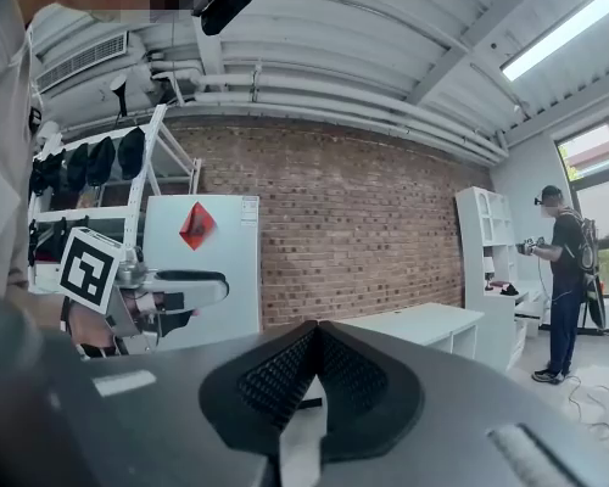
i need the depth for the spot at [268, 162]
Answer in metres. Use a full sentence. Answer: The spot at [268, 162] is at a depth of 1.39 meters.
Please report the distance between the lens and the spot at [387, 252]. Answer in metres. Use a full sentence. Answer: In camera coordinates, the spot at [387, 252] has a depth of 1.48 meters.
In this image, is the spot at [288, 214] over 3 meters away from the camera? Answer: no
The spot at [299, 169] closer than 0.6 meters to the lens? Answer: no
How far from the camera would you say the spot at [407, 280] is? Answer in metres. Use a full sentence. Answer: The picture puts the spot at [407, 280] at a depth of 1.49 meters.
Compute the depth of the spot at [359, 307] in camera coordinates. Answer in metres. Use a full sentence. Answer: From the viewpoint of this photo, the spot at [359, 307] is 1.40 meters away.
